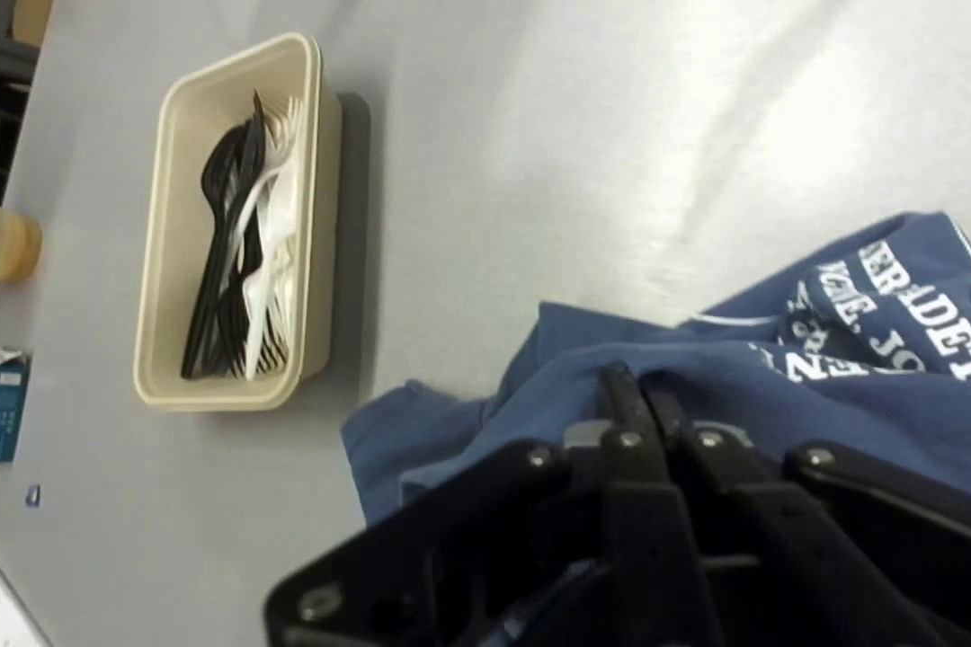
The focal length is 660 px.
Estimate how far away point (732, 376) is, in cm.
16.9
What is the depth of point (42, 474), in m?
0.560
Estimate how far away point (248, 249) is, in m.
0.435
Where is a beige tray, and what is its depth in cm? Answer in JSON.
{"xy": [180, 198], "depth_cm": 45.5}
